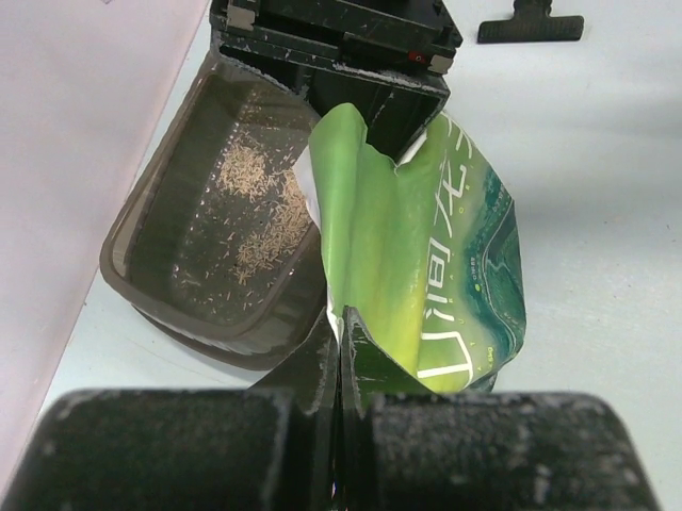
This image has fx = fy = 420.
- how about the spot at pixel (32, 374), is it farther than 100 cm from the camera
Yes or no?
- no
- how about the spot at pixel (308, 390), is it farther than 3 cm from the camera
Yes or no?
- yes
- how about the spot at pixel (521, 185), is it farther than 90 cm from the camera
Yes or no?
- no
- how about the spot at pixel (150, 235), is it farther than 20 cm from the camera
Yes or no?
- yes
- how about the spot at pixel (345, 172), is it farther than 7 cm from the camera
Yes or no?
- yes
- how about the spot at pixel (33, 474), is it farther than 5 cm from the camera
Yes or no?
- no
